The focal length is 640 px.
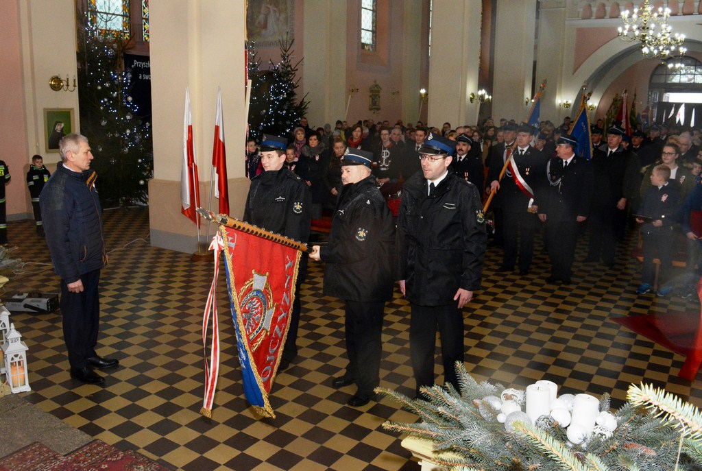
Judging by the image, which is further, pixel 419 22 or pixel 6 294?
pixel 419 22

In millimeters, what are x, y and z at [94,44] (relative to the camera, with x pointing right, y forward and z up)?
(-5419, 13539, 4037)

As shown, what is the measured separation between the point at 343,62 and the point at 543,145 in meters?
10.4

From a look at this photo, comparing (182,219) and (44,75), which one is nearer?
(182,219)

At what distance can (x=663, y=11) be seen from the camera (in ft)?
62.5

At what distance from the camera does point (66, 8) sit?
37.9ft

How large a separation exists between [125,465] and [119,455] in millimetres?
134

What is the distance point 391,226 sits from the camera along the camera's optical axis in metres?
4.43

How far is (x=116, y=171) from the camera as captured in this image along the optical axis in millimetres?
13102

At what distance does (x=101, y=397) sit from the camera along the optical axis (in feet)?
15.4

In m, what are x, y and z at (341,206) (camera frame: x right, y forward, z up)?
(-0.06, 4.43, 0.20)

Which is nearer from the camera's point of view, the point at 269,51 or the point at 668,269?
the point at 668,269

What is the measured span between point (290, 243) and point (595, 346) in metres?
3.21

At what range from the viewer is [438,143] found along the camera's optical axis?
4047mm

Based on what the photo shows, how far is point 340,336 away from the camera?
606 centimetres

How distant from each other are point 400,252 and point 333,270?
50 cm

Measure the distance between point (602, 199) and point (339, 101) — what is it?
35.7ft

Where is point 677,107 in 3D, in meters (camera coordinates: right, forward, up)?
(15.31, 30.06, 6.01)

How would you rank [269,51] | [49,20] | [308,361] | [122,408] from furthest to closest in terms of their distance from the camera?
[269,51]
[49,20]
[308,361]
[122,408]

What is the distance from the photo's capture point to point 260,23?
20.0 meters

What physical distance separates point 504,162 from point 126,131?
8163 millimetres

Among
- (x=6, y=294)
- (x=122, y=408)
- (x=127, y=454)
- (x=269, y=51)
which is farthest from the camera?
(x=269, y=51)

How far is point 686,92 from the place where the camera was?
29578 mm
